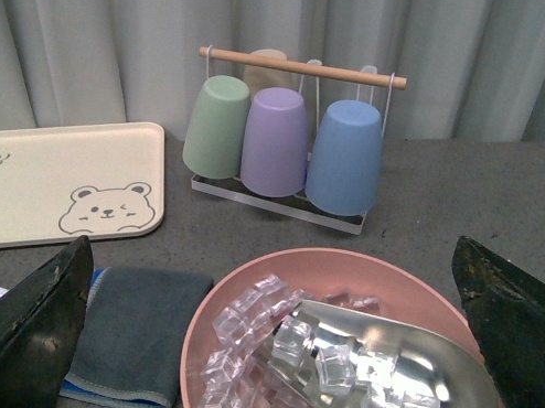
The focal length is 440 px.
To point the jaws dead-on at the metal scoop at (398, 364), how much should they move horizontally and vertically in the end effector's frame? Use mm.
It's 104 mm right and 196 mm down.

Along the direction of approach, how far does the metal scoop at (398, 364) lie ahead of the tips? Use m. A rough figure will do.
0.10 m more.

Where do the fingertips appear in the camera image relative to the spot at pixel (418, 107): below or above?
In the camera image, the fingertips are below the spot at pixel (418, 107).

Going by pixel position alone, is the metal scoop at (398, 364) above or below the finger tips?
In the photo, the metal scoop at (398, 364) is below the finger tips.

